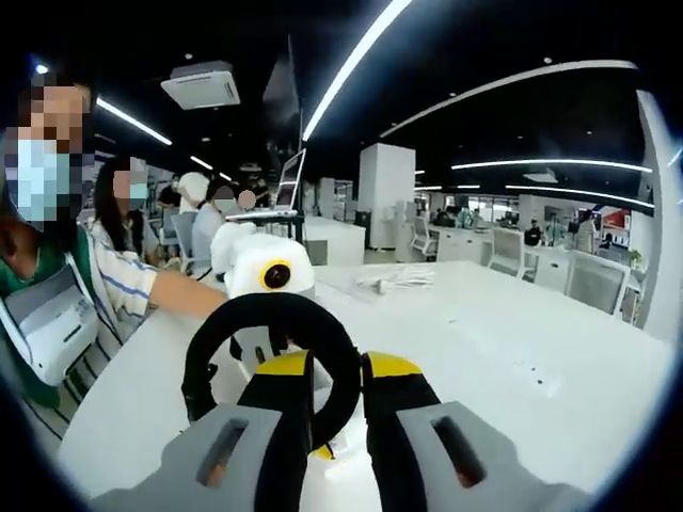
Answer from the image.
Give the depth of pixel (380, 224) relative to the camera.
4824 millimetres

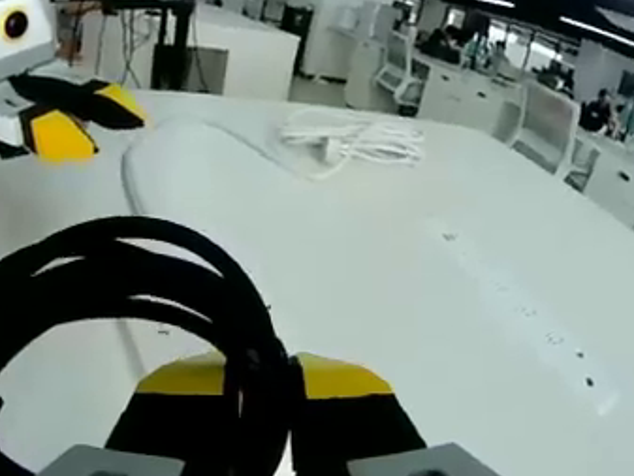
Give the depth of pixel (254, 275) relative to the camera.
309 millimetres

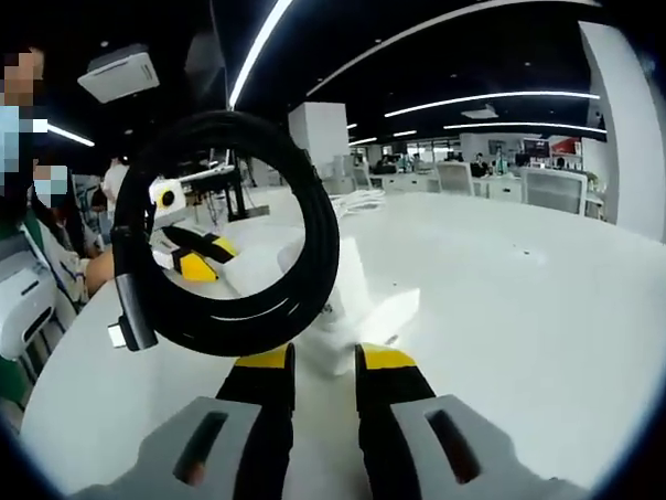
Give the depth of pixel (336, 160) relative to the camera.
4218 millimetres

